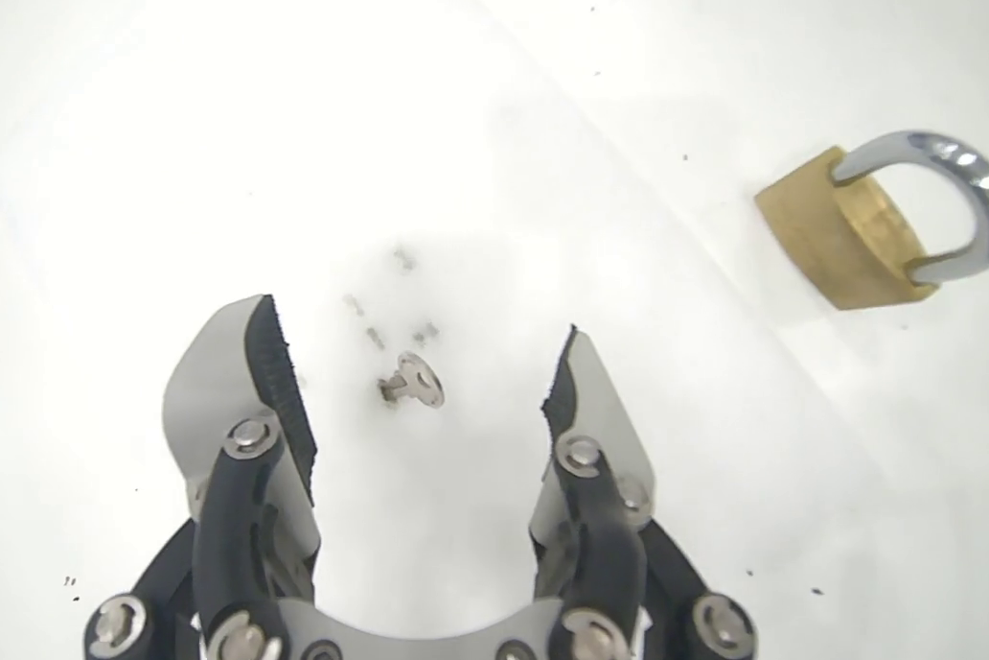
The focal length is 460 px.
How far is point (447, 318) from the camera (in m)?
0.16
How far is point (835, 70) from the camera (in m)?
0.14
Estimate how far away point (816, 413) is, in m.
0.14
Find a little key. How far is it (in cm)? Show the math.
Location: (412, 379)
Opposite edges: (395, 372), (437, 408)
Size in the image = √((437 - 395)² + (408 - 372)²) = 55 px
Real size ≈ 1.9 cm
Depth = focal length · real size / size in the image = 460 · 1.9 / 55 = 15.9 cm
